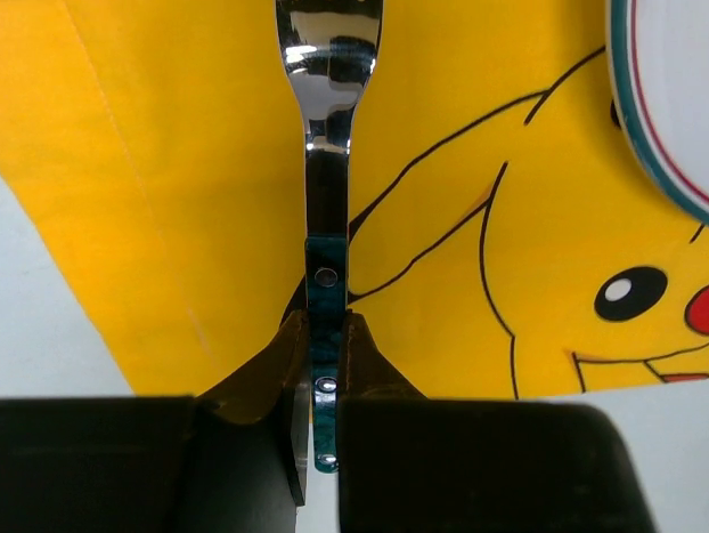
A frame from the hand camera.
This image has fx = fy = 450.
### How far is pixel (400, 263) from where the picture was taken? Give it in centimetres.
I'd estimate 17.4 centimetres.

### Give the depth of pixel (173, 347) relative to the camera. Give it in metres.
It's 0.195 metres away.

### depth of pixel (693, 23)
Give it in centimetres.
It's roughly 12.7 centimetres from the lens.

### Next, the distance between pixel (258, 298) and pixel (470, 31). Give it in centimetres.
roughly 12.0 centimetres

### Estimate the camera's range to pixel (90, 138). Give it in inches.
Around 5.6 inches.

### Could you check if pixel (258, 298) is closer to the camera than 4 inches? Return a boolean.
false

